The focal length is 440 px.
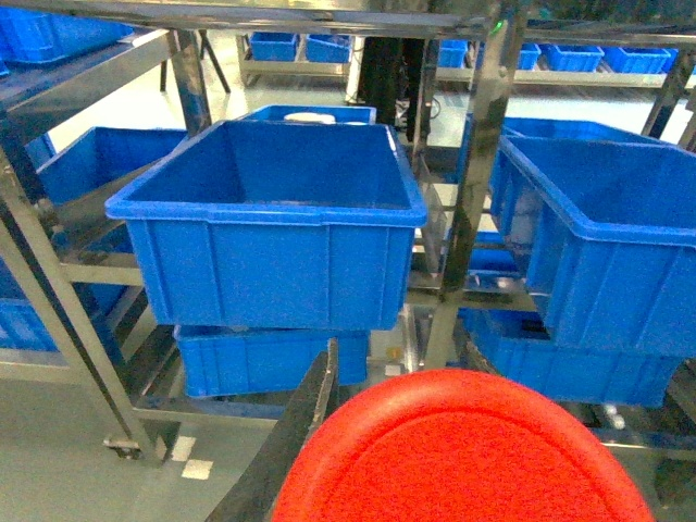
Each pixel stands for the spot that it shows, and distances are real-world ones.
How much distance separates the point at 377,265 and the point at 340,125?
1.518 ft

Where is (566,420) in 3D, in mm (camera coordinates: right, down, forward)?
(33, 24, 68)

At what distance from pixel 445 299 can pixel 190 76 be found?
94.5cm

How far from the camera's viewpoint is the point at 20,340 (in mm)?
933

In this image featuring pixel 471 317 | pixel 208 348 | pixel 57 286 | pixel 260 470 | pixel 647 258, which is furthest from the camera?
pixel 471 317

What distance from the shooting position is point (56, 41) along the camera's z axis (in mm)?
877

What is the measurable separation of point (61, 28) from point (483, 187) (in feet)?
2.979

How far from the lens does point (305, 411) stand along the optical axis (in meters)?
0.075

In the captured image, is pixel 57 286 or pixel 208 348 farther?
pixel 208 348

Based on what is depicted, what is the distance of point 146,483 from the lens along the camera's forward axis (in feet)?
3.633

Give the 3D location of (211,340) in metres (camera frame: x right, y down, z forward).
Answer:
(-0.306, 0.148, 0.916)

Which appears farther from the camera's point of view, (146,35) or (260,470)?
(146,35)

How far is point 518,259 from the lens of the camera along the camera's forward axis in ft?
2.393

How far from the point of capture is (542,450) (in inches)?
2.46

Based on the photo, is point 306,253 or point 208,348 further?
point 208,348

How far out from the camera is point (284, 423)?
0.074m

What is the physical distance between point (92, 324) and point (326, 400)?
87.6cm

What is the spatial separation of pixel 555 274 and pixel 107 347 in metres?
0.810

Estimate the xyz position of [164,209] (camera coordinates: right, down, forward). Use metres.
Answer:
(-0.209, -0.066, 0.473)

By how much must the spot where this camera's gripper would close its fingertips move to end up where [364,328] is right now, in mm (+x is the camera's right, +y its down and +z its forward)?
(0, 54, 476)

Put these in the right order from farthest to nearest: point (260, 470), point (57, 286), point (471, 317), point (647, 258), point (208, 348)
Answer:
point (471, 317) → point (208, 348) → point (57, 286) → point (647, 258) → point (260, 470)

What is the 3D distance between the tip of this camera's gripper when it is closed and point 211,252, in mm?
443

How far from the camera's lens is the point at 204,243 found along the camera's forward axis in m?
0.500

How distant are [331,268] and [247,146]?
485mm

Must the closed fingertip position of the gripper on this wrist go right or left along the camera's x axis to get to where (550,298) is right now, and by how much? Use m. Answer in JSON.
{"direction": "right", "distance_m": 0.238}

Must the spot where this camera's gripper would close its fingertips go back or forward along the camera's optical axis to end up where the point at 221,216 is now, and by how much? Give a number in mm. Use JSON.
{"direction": "forward", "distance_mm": 370}

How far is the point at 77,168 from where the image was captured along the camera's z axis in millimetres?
1304
